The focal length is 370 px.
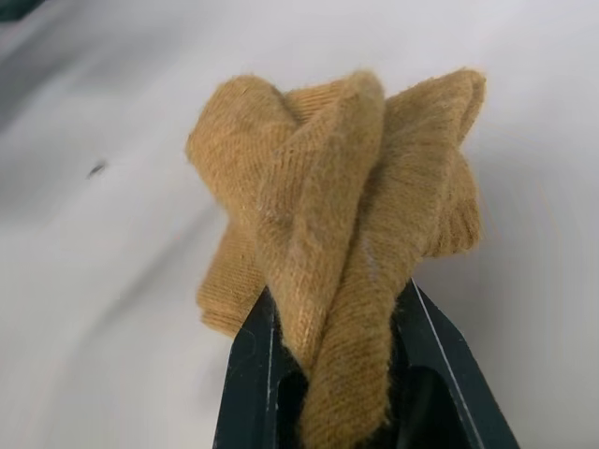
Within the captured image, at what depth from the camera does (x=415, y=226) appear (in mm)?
65

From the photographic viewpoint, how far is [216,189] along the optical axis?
0.312 ft

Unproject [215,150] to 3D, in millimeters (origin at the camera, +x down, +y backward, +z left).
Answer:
(-19, -93, 20)

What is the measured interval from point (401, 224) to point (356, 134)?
0.02m

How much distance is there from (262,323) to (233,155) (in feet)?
0.14

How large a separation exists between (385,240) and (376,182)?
0.039ft

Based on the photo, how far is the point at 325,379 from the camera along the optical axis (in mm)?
56

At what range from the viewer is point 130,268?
0.14 metres

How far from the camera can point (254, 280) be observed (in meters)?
0.10

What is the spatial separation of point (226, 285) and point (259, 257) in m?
0.04

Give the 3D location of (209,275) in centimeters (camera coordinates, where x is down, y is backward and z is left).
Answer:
(1.5, -10.7, 2.5)

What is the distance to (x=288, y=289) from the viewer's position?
0.199 feet

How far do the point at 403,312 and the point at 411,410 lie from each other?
1.6cm

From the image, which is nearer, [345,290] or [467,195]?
[345,290]

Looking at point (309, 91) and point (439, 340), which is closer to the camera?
point (439, 340)

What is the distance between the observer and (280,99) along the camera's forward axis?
0.10 m

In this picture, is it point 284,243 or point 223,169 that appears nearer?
point 284,243

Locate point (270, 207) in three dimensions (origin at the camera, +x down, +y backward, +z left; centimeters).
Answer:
(-0.3, -6.8, 0.4)

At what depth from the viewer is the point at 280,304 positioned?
0.06 meters

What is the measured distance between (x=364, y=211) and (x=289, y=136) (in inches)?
0.99

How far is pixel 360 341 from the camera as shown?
57mm
